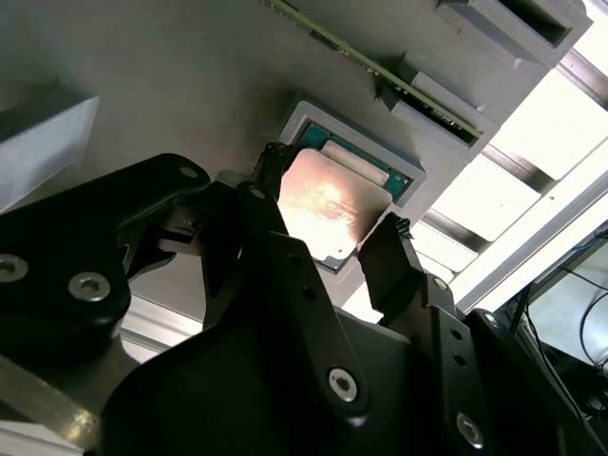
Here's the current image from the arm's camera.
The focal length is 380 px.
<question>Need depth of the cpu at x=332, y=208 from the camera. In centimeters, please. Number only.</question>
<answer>14.8</answer>
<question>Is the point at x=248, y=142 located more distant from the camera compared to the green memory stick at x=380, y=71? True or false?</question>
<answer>True.</answer>
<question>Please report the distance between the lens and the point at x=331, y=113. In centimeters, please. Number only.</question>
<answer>14.0</answer>
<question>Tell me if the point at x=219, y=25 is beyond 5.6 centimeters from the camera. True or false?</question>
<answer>True.</answer>
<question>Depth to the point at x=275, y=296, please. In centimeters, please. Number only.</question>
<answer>7.7</answer>
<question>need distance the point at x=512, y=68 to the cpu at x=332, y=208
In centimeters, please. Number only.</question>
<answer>8.3</answer>
